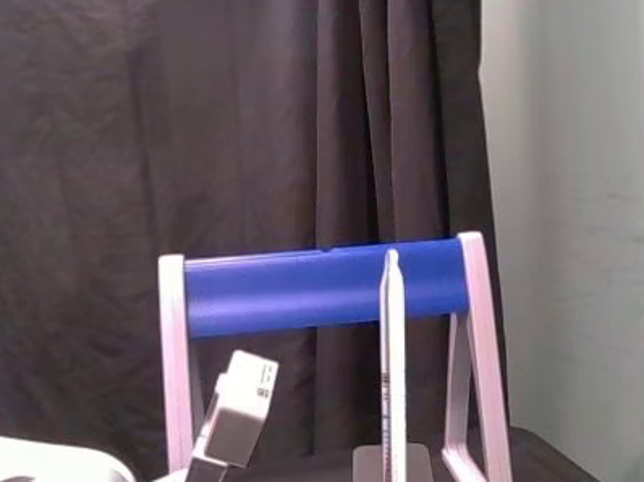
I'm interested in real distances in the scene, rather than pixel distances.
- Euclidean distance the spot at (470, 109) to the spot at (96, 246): 81.3cm
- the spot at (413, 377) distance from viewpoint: 98.7cm
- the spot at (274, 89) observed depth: 121.1cm
